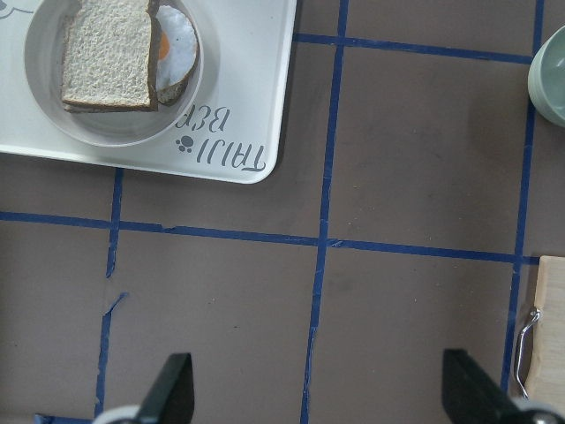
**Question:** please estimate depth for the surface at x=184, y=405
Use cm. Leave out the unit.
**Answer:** 13.5

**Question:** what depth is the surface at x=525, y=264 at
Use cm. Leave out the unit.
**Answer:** 49.3

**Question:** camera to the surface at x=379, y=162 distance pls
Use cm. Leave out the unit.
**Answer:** 48.6

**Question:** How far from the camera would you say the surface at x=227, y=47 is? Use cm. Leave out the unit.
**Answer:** 48.0

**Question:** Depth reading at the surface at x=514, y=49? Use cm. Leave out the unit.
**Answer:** 48.7

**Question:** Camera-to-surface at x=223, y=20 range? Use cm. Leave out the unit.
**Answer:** 47.9

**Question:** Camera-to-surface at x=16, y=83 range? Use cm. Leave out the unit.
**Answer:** 47.9

